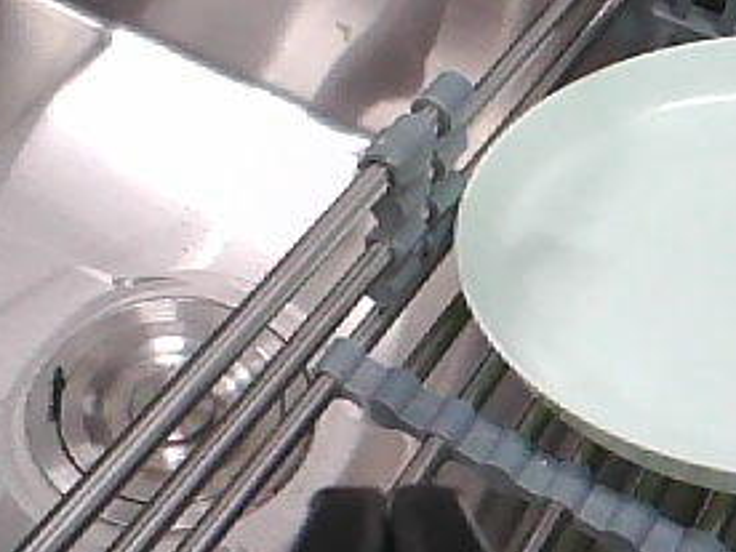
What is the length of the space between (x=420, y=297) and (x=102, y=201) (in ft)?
0.75

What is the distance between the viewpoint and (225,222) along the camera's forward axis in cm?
54.4

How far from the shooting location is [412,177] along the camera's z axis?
12.93 inches

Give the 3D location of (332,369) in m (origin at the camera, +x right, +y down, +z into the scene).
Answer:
(-0.008, 0.023, 0.318)

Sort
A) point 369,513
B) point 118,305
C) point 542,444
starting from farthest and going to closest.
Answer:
point 118,305 → point 542,444 → point 369,513

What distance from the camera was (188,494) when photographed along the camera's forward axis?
0.26 meters

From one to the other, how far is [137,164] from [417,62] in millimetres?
130

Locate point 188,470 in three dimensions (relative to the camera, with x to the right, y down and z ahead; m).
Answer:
(-0.036, 0.040, 0.269)

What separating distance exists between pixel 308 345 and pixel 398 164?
51 mm

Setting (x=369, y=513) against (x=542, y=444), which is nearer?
(x=369, y=513)

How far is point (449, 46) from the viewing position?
518mm

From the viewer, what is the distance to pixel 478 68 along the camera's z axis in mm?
512

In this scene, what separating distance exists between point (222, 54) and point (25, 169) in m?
0.10

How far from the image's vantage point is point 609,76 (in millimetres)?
378

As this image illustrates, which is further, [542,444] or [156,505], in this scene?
[542,444]

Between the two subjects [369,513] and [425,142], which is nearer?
[369,513]

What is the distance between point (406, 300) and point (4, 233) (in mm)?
249

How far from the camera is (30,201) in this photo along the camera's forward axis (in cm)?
55.2

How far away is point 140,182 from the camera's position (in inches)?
22.00

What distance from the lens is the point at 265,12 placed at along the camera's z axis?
56.6 cm

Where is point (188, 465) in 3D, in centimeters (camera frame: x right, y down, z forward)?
(-3.7, 3.9, 27.3)

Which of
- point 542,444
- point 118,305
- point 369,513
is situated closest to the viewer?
point 369,513

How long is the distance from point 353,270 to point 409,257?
21 mm
